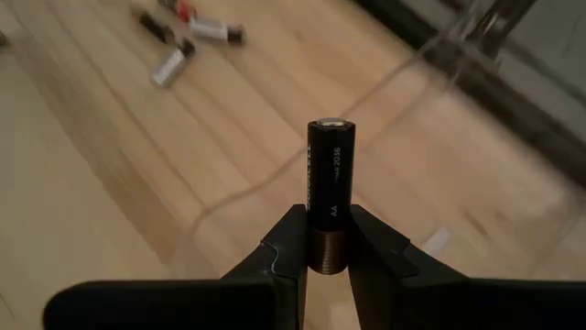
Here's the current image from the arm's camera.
**Question:** In a depth map coloured red for near and blue for far, would the small grey battery at pixel (174, 64) be bluer than the small black-and-copper cylindrical battery at pixel (330, 131)?
**Answer:** yes

**Question:** If the small grey battery at pixel (174, 64) were put where the small black-and-copper cylindrical battery at pixel (330, 131) is and the small black-and-copper cylindrical battery at pixel (330, 131) where the small grey battery at pixel (174, 64) is, would the small black-and-copper cylindrical battery at pixel (330, 131) be moving toward the camera?
**Answer:** no

**Question:** Suppose a toy car drives from the small grey battery at pixel (174, 64) straight to the photo's left side. Does it have to cross the middle of the photo?
**Answer:** no

**Question:** If the small black-and-copper cylindrical battery at pixel (330, 131) and the small grey battery at pixel (174, 64) were accidentally swapped, on which side of the small black-and-copper cylindrical battery at pixel (330, 131) would the small grey battery at pixel (174, 64) then be, left or right?
**Answer:** right

